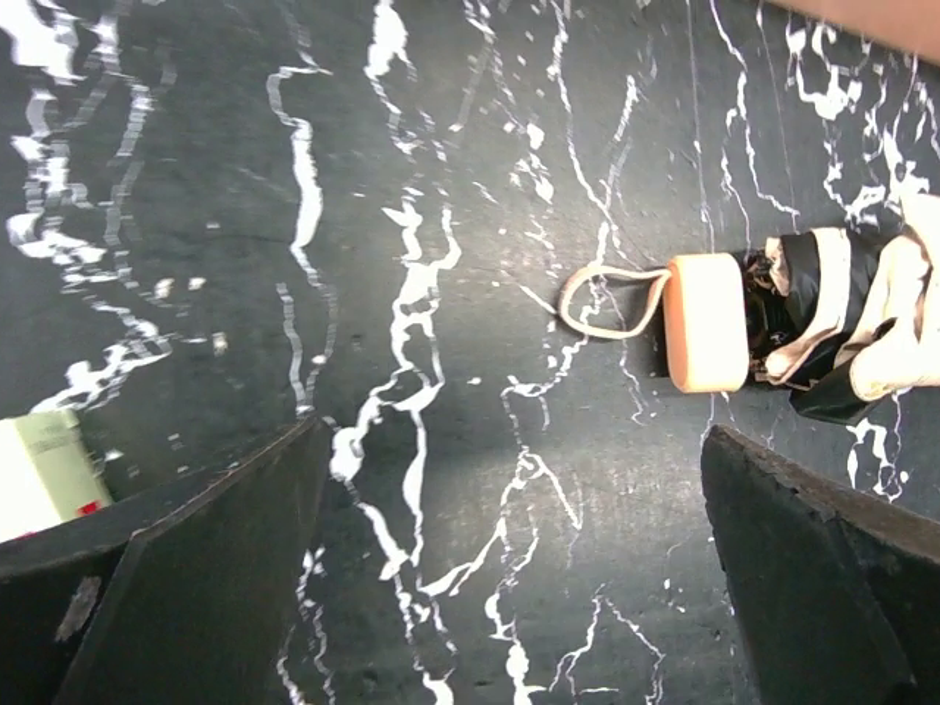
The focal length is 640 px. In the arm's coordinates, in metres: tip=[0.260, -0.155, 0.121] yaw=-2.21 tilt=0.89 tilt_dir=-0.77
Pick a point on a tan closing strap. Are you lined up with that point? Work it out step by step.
Tan closing strap: pixel (597, 270)
Going straight down, the gripper lands at: (468, 404)
Offset right in the picture ≈ 0.051 m
Offset up in the picture ≈ 0.054 m
Picture right, in the arm's axes = (cos(yaw), sin(yaw)) = (cos(-2.21), sin(-2.21)) = (-0.597, -0.803)
Picture up, in the arm's axes = (-sin(yaw), cos(yaw)) = (0.803, -0.597)
Move = offset right × picture right + offset up × picture up = 0.051 × (-0.597, -0.803) + 0.054 × (0.803, -0.597) = (0.013, -0.073) m
Target = tip + move = (0.260, -0.155) + (0.013, -0.073) = (0.273, -0.228) m
Distance to move = √(0.013² + (-0.073)²) = 0.074 m
Lined up (within 0.02 m)? 0.074 ≥ 0.02, so no
